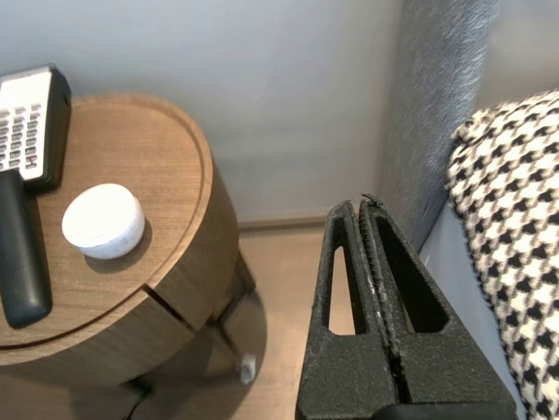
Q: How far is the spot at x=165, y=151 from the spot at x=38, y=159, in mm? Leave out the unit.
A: 163
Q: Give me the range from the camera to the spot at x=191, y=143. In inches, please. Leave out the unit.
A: 22
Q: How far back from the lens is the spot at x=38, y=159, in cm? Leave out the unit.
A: 51
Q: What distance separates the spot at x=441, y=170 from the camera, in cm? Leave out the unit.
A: 43
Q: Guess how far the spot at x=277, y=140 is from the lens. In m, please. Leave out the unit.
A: 0.76
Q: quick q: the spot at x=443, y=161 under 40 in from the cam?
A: yes
